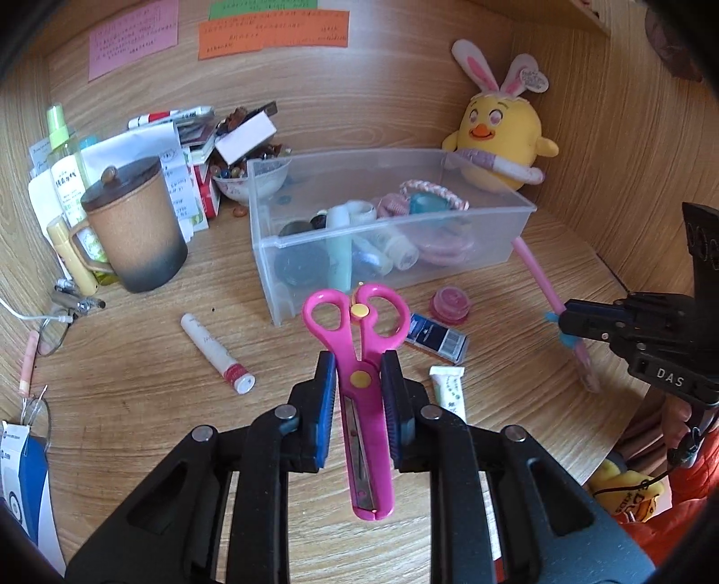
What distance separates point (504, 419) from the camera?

15.5 cm.

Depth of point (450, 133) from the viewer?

43.7 cm.

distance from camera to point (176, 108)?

25.4 cm.

